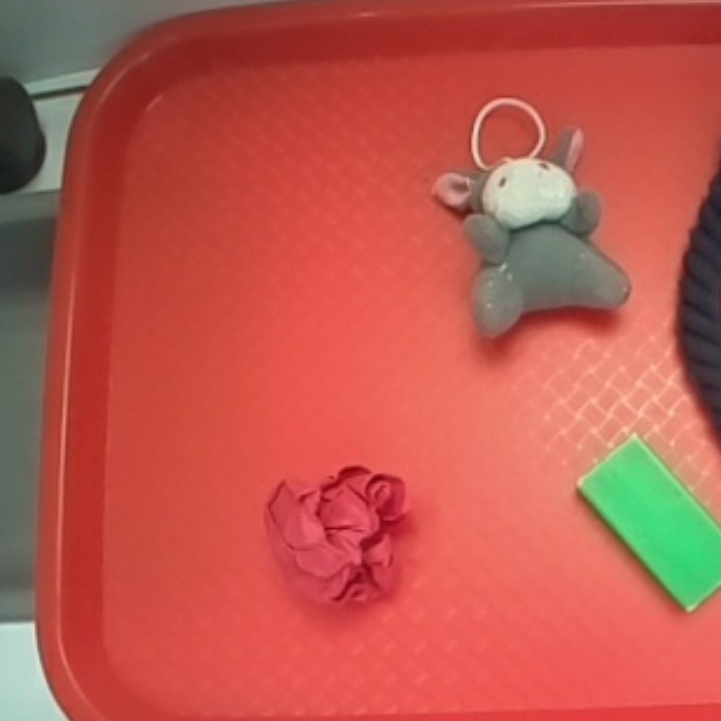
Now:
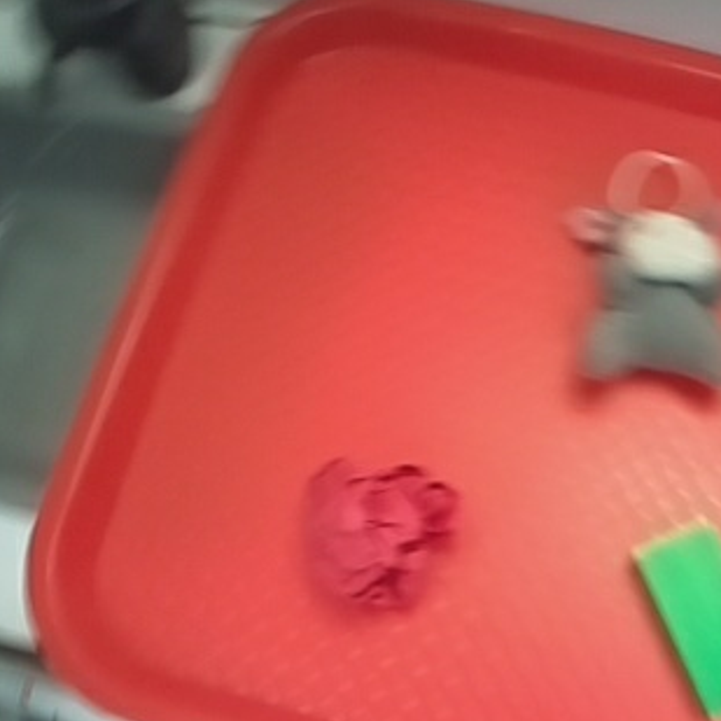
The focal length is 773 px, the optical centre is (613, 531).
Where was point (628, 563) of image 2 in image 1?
[575, 494]
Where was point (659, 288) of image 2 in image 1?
[530, 232]
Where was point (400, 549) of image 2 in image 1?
[363, 545]
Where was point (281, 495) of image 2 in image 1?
[246, 528]
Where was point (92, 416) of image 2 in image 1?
[53, 510]
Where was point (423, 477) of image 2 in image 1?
[365, 473]
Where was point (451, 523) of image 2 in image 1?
[403, 508]
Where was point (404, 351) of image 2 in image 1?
[314, 361]
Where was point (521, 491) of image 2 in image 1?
[460, 457]
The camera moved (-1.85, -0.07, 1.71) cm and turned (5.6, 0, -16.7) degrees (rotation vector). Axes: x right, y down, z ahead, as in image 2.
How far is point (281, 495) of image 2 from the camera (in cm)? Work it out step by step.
Match in image 1: (246, 528)
Lens distortion: small
Without the rotation = (246, 528) rotated by (-5.6, 0, 16.7) degrees = (252, 497)
Parallax in x = 252 - 281 = -29 px
Pixels from centre = 252 - 613 = -361 px
Depth = (focal length * move right - pixels from centre * move ahead) / parallax = (773 * (-1.85) - (-361) * 1.71) / (-29) = (-1430.05 - (-617.31)) / (-29) = -812.74 / (-29) = 28.0 cm
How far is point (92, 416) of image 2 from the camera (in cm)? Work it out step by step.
Match in image 1: (53, 510)
Lens distortion: too large to triangulate
Depth ~ 25.8 cm
